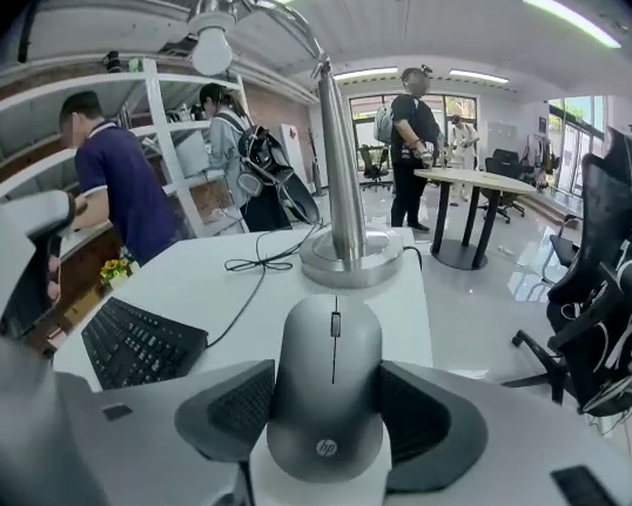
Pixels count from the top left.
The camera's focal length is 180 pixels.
Taking 2 metres as the threshold, is the point at 244,127 beyond it from the camera? Reply YES or NO. NO
Taking 0.42 metres as the threshold, is the point at 435,317 beyond it from the camera? Reply YES or NO. YES
Taking 0.6 metres as the threshold, is the point at 465,255 beyond it from the camera? Reply YES or NO. YES
